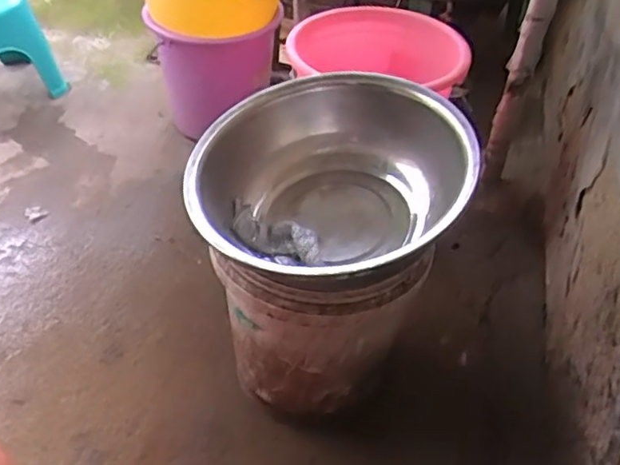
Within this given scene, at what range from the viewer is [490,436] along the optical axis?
40.94 inches

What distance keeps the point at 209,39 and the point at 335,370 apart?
0.79 meters

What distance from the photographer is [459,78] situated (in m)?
1.13

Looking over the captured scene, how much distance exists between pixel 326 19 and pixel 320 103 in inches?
17.60

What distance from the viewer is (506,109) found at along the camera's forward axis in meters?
1.30

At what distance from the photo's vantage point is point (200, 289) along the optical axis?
1.15 meters

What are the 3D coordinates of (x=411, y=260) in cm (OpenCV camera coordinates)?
(12.6, 3.5, 76.2)

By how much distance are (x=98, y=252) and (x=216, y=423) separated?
46.2 centimetres

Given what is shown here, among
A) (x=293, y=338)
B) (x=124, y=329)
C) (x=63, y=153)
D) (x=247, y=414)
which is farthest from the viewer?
(x=63, y=153)

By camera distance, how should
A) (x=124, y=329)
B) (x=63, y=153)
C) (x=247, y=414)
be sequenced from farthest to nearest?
(x=63, y=153)
(x=124, y=329)
(x=247, y=414)

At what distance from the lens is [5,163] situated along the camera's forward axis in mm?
1456

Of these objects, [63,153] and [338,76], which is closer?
[338,76]

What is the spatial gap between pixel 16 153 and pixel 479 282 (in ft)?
3.74

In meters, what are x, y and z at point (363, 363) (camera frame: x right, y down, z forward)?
(0.077, 0.190, 0.883)

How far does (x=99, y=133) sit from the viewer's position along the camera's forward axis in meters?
1.54

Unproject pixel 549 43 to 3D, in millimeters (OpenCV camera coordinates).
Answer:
(694, -549, 1807)

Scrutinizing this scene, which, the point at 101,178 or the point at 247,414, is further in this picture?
the point at 101,178

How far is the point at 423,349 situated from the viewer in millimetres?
1135

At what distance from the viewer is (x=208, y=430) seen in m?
1.00

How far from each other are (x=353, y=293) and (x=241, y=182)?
0.28m

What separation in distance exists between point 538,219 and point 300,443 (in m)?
0.72

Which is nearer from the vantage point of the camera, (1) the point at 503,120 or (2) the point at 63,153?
(1) the point at 503,120

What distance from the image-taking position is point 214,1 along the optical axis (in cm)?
125.3
